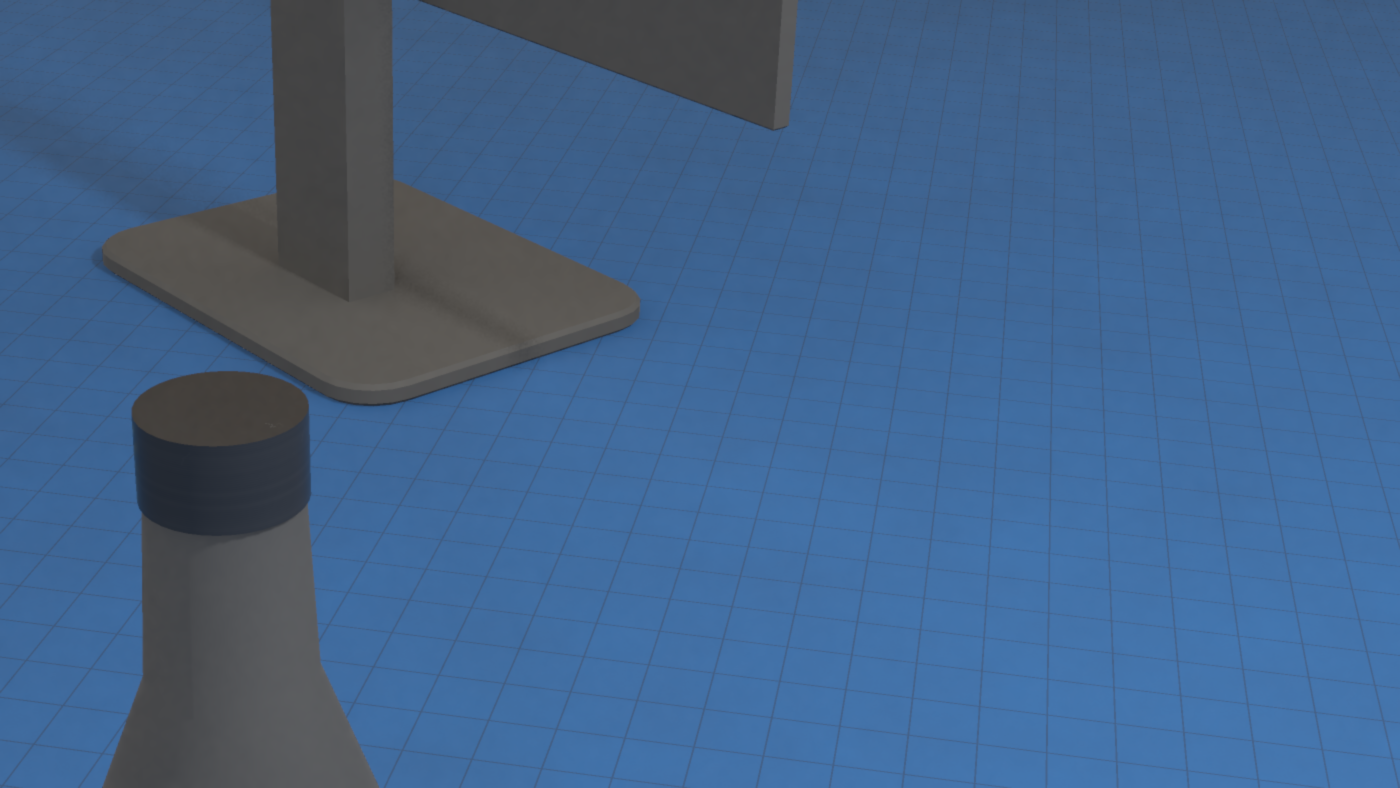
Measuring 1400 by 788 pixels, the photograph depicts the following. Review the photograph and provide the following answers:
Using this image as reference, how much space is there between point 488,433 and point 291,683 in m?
0.50

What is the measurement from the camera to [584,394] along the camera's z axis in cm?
93.2

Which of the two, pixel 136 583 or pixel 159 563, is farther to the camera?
pixel 136 583

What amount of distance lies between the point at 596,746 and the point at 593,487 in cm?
17.6

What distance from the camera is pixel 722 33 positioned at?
2.635 feet

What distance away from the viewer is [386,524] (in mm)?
820

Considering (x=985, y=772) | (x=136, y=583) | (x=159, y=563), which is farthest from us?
(x=136, y=583)

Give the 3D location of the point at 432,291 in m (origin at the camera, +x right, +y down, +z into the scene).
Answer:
(-0.121, -0.047, 0.999)

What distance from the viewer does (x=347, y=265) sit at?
976mm

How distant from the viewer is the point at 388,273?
99.3cm

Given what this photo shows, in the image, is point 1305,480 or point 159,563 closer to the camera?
point 159,563

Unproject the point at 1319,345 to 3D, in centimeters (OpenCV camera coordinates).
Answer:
(28.7, -2.3, 102.1)

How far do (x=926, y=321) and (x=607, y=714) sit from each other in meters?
0.36

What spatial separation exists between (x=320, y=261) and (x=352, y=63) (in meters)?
0.10

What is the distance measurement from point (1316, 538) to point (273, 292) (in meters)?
0.46

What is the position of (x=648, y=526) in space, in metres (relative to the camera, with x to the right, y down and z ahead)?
(-0.019, 0.050, 0.830)

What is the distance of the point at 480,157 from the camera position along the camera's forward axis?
1.20 meters

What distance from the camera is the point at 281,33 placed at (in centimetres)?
96.5

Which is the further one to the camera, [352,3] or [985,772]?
[352,3]

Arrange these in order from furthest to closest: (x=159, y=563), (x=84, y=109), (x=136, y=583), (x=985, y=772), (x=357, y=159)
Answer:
(x=84, y=109), (x=357, y=159), (x=136, y=583), (x=985, y=772), (x=159, y=563)

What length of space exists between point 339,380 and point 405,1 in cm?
62.2

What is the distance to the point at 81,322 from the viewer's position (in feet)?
3.19

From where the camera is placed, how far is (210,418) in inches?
14.78
